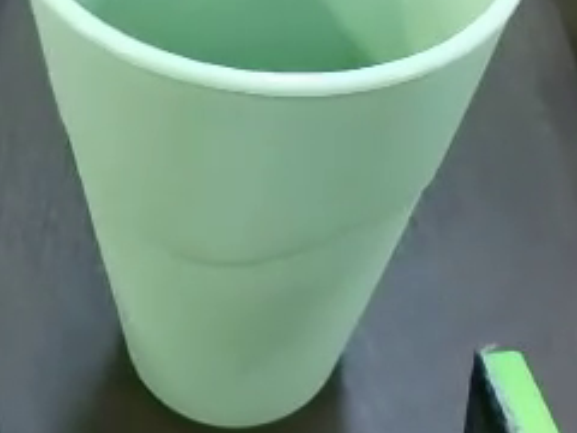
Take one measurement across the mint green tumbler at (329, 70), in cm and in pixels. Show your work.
Physical size ≈ 7.6 cm
Edge pixels: (73, 145), (507, 19)
Size in pixels = √((507 − 73)² + (145 − 19)²) = 452 px
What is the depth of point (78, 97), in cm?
14.0
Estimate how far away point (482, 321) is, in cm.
26.7
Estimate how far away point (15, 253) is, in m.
0.286
